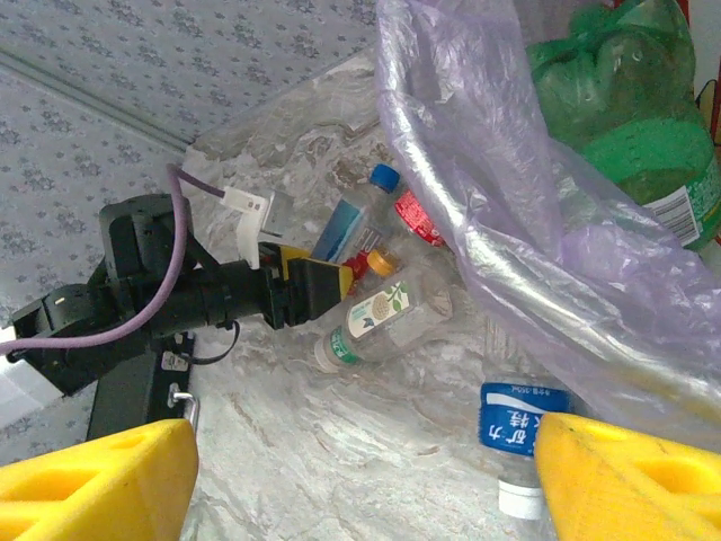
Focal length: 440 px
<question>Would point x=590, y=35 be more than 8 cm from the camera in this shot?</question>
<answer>Yep</answer>
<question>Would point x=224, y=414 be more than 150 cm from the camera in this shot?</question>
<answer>Nope</answer>
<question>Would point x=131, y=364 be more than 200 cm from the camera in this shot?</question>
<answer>Nope</answer>
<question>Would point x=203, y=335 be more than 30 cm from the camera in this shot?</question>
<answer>Yep</answer>
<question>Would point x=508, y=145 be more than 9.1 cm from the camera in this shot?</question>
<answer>Yep</answer>
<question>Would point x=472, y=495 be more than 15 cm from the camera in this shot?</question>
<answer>Yep</answer>
